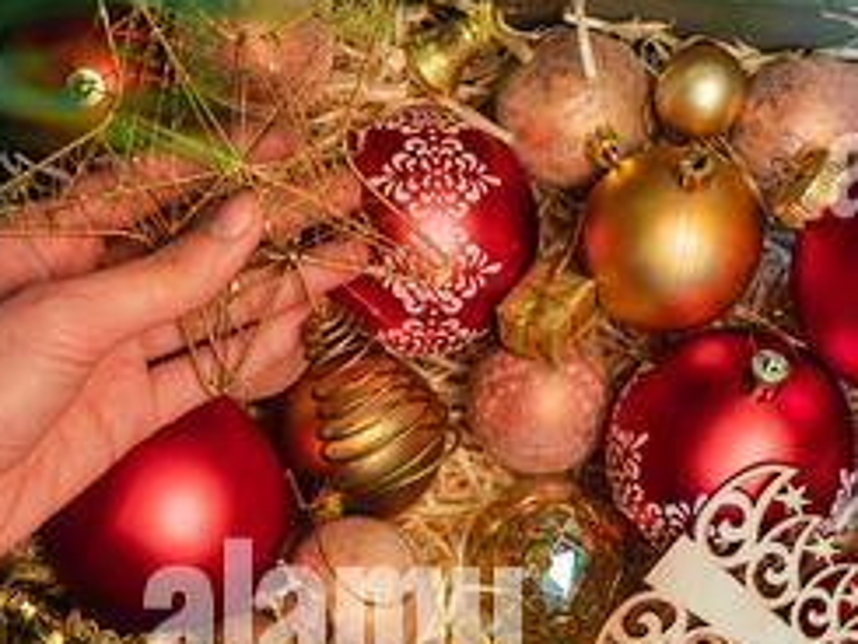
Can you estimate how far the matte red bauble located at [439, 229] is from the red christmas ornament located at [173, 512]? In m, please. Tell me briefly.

approx 0.128 m

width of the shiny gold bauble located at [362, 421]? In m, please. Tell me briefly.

Approximately 0.054 m.

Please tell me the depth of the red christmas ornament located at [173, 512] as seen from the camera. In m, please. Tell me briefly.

Around 0.837 m.

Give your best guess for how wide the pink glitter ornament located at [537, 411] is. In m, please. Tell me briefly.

Something like 0.045 m.

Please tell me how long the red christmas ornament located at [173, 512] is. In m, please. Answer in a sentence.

It measures roughly 0.083 m.

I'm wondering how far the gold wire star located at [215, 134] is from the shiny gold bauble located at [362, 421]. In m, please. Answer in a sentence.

I get 0.112 m.

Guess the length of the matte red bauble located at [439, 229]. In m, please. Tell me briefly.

0.081 m end to end.

